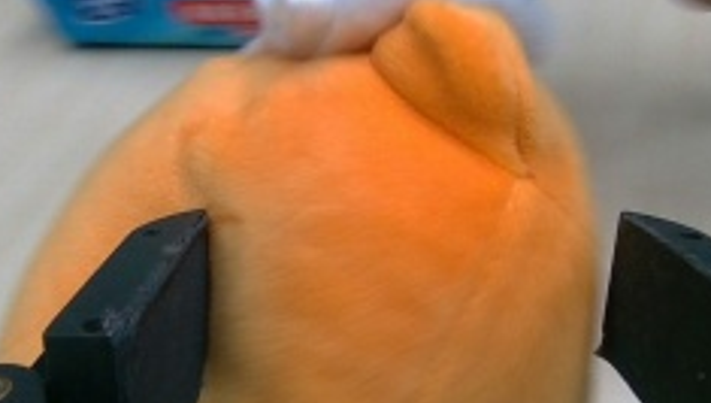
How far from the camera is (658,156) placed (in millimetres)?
258

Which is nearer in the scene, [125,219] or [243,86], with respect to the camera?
[125,219]

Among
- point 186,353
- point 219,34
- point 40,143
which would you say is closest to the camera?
point 186,353

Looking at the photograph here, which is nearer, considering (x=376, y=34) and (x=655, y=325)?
(x=655, y=325)

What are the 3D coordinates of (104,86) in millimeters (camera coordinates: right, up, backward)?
(-114, 52, -299)

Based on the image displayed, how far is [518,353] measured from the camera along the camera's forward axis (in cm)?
10.6

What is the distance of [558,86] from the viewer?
11.37 inches

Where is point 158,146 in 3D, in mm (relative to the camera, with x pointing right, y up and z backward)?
(-30, 8, -101)

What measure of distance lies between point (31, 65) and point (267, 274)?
27.1 cm

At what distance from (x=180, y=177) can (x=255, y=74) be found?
31 mm

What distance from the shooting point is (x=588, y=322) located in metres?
0.10

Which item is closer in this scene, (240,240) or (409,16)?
(240,240)

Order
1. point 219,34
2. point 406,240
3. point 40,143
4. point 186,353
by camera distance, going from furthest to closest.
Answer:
point 219,34 > point 40,143 > point 406,240 > point 186,353

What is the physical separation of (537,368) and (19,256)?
0.20 metres

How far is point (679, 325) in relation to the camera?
8.5 cm

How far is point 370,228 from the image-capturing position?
0.11 m

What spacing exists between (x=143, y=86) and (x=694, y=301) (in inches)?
10.41

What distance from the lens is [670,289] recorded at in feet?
0.28

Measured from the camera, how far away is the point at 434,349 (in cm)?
10.3

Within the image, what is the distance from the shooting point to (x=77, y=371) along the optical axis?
0.06 metres

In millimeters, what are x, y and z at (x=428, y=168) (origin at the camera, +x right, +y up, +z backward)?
(12, 5, -110)

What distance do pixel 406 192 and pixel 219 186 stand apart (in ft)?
0.10

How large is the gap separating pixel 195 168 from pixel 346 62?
3.6 centimetres
